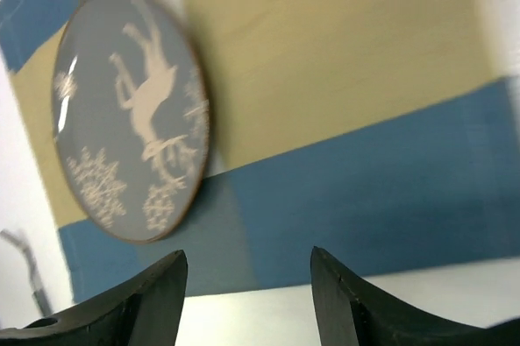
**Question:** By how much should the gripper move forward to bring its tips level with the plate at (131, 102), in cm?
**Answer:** 18.9 cm.

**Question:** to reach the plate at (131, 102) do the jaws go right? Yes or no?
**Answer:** No.

